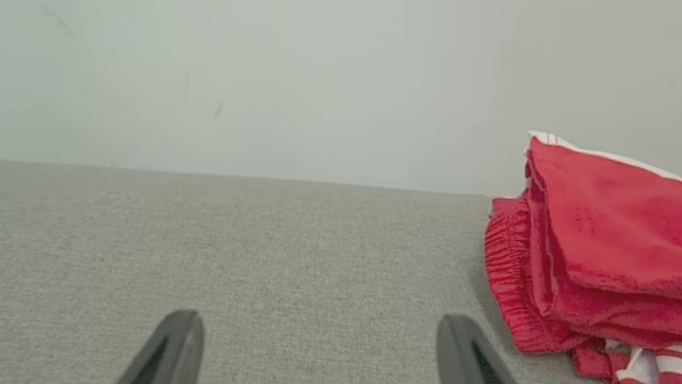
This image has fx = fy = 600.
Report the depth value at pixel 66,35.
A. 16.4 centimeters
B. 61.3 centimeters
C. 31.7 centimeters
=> B.
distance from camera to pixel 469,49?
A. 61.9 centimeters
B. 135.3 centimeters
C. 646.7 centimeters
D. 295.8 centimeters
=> A.
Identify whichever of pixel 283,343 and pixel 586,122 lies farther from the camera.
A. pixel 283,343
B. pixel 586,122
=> B.
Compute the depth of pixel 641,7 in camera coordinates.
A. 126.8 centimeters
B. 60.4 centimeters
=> B.
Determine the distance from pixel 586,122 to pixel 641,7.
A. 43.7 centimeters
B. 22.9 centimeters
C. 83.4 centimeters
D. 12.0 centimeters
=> D.
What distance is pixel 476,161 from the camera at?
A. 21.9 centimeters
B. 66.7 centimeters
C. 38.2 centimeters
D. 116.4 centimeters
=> B.
